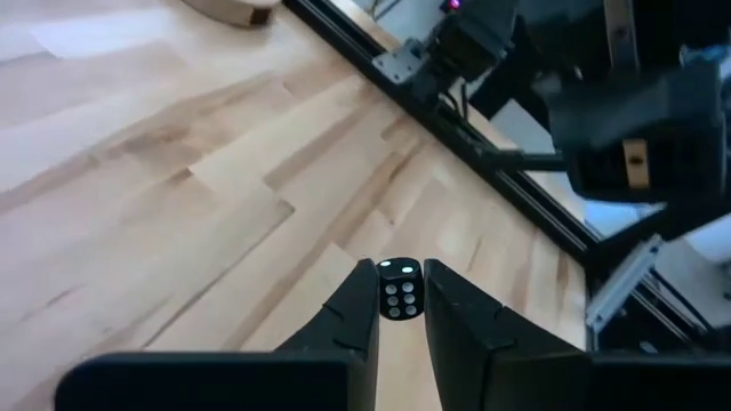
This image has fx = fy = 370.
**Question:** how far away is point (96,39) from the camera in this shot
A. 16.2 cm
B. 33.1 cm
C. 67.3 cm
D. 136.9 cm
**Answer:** B

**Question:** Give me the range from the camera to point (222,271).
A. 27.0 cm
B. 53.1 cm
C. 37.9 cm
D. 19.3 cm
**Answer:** A

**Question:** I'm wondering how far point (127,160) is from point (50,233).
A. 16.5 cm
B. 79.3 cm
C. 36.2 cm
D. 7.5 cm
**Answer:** D

